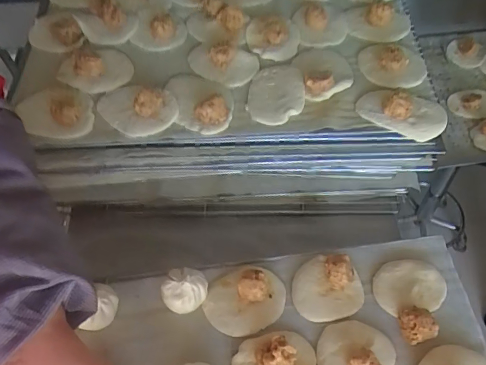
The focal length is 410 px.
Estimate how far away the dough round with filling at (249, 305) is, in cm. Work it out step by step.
Edge pixels: (203, 303), (285, 303)
Real size ≈ 9.9 cm
Size in the image = 285 − 203 = 82 px
Distance from the camera = focal length × real size ÷ size in the image = 410 × 9.9 ÷ 82 = 49.5 cm
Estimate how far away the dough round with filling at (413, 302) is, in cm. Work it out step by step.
Edge pixels: (411, 259), (411, 345)
Real size ≈ 10.5 cm
Size in the image = 345 − 259 = 86 px
Distance from the camera = focal length × real size ÷ size in the image = 410 × 10.5 ÷ 86 = 50.1 cm
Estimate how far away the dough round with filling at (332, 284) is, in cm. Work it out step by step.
Edge pixels: (291, 289), (363, 289)
Real size ≈ 8.8 cm
Size in the image = 363 − 291 = 72 px
Distance from the camera = focal length × real size ÷ size in the image = 410 × 8.8 ÷ 72 = 50.1 cm
